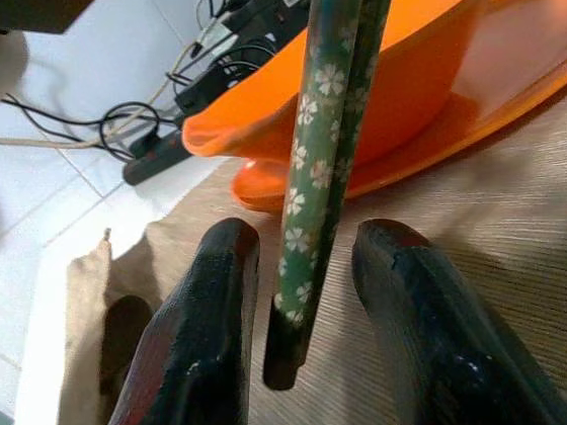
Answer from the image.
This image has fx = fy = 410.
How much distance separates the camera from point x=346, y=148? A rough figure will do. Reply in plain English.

8 cm, roughly.

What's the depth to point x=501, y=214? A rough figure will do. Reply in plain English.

I'd say 12 cm.

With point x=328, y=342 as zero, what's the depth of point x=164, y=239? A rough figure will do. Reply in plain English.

Roughly 16 cm farther from the camera.

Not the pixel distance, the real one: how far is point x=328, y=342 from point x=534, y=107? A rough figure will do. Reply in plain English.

Approximately 12 cm.

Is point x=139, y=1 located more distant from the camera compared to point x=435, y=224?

yes

